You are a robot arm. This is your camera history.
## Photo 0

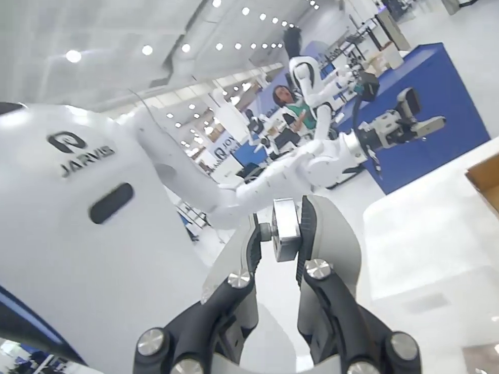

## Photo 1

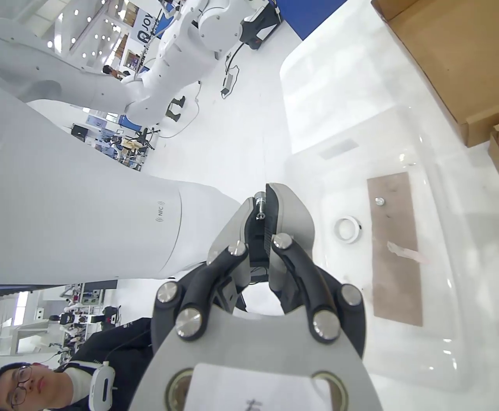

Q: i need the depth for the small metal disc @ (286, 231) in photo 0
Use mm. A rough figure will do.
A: It's roughly 120 millimetres from the lens.
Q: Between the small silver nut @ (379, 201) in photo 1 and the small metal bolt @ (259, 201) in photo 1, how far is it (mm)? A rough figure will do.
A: roughly 261 millimetres
